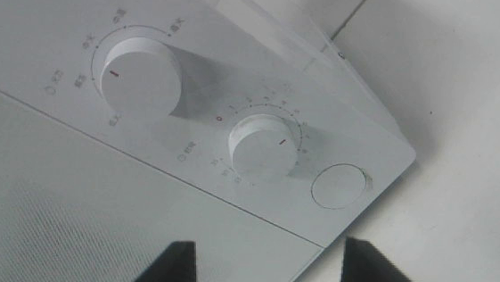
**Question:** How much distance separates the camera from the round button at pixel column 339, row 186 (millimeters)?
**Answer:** Roughly 280 millimeters from the viewpoint.

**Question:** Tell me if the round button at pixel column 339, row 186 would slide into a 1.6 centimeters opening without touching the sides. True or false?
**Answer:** False.

